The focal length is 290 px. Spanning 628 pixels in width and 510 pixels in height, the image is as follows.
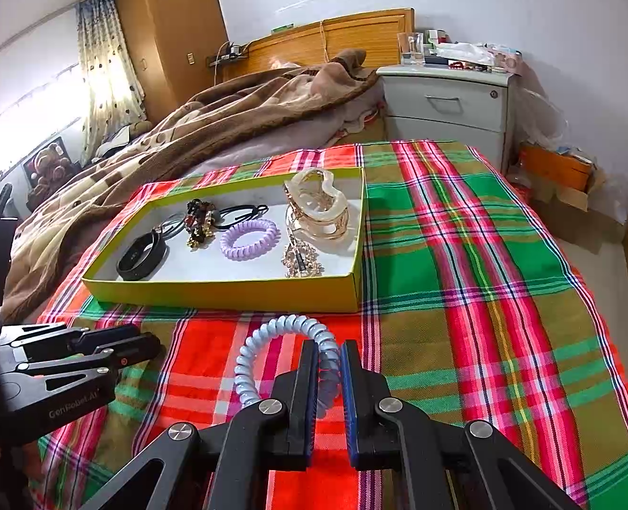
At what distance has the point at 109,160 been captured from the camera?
113.2 cm

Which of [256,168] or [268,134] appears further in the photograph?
[268,134]

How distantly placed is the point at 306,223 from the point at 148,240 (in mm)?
196

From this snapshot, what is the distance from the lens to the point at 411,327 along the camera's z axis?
0.536ft

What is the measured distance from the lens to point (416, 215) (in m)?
0.249

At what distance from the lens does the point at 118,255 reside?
0.940 feet

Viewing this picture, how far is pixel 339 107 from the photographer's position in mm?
750

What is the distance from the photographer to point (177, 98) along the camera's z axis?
1658 millimetres

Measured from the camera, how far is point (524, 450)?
88mm

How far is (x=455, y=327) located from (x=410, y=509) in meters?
0.138

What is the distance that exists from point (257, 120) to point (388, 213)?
1.799 feet

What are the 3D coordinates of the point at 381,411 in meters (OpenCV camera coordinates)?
(0.018, 0.041, 0.068)

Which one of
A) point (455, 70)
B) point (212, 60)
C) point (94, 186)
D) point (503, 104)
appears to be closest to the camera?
point (503, 104)

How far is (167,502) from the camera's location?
0.120 ft

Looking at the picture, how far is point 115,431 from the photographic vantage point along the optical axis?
13.5cm

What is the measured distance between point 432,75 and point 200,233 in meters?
0.761

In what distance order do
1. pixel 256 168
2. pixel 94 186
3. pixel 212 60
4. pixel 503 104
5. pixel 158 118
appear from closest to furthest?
1. pixel 256 168
2. pixel 503 104
3. pixel 94 186
4. pixel 212 60
5. pixel 158 118

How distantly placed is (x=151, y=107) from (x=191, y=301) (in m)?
2.524

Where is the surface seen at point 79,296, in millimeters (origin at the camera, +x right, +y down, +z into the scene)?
(-281, 42, 263)

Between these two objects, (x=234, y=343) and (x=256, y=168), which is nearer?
(x=234, y=343)

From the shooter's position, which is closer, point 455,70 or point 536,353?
point 536,353

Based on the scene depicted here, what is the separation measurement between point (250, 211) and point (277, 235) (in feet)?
0.220

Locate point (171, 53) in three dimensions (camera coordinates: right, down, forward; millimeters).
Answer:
(-982, -1398, 1474)
